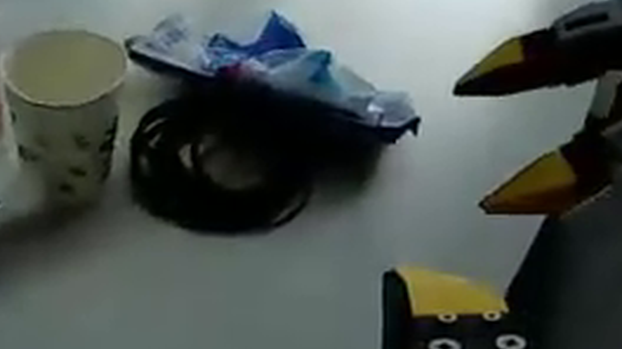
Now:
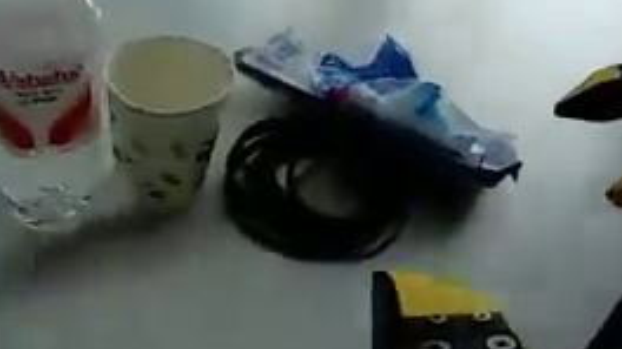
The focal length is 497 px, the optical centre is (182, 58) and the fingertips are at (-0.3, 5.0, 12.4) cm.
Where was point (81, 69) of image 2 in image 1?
out of view
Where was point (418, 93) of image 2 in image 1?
[309, 61]
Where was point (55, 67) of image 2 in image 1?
out of view
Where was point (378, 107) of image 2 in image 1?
[270, 79]
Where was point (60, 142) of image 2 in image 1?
out of view
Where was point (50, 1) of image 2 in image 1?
out of view
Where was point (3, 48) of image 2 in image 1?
out of view
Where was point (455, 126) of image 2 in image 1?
[349, 89]
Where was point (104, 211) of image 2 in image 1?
[17, 211]
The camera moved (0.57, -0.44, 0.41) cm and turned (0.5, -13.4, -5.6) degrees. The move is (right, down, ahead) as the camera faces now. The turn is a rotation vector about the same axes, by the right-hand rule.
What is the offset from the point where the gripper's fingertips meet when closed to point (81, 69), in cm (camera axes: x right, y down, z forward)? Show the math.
Same point in image 1: out of view, so can't triangulate
Depth by eye ≈ 20.9 cm
Right of the camera = (x - centre x) × depth / focal length = (81 - 182) × 20.9 / 497 = -4.2 cm
Down from the camera = (y - centre y) × depth / focal length = (69 - 58) × 20.9 / 497 = 0.5 cm
From the fingertips = (right, down, depth) - fingertips = (-4.2, 0.5, 20.9) - (-0.3, 5.0, 12.4) = (-3.9, -4.5, 8.5) cm
Between the fingers? no
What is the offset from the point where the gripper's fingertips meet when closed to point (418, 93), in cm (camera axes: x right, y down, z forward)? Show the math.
Same point in image 1: (309, 61)
Lens distortion: too large to triangulate
Depth by eye ≈ 26.1 cm
Right of the camera ≈ 13.5 cm
Down from the camera ≈ 2.0 cm
From the fingertips = (right, down, depth) - fingertips = (13.5, 2.0, 26.1) - (-0.3, 5.0, 12.4) = (13.8, -3.0, 13.7) cm
Between the fingers? no
